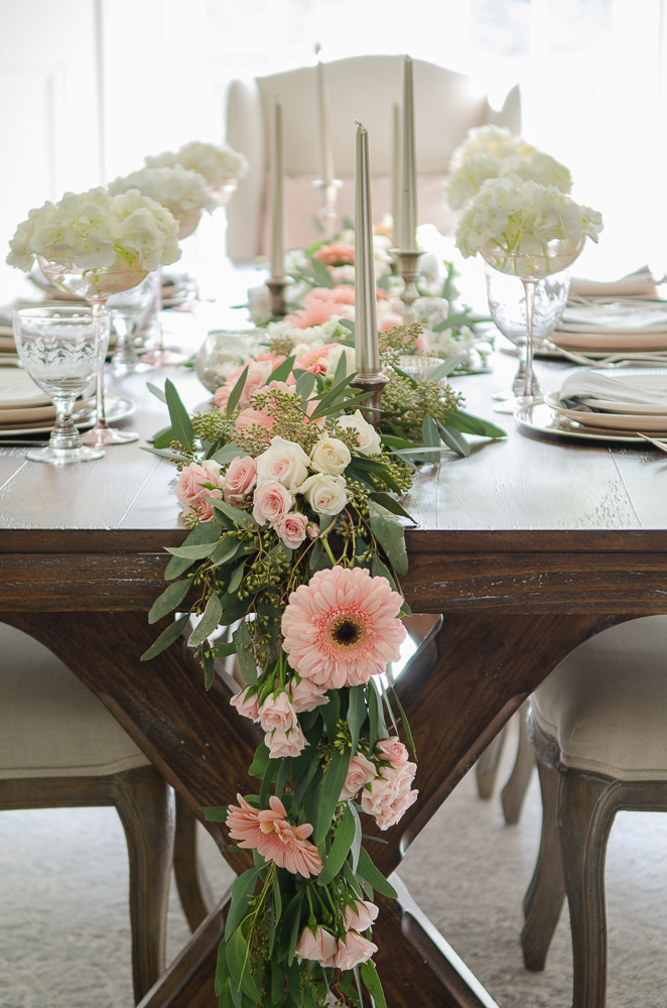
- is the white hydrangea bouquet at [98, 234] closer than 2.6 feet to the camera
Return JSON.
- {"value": false}
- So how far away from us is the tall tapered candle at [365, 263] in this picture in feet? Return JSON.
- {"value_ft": 4.6}
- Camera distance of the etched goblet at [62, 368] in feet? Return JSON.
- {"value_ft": 5.1}
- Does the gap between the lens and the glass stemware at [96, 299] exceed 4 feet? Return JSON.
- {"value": true}
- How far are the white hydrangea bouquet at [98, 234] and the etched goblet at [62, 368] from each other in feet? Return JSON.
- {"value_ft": 0.5}
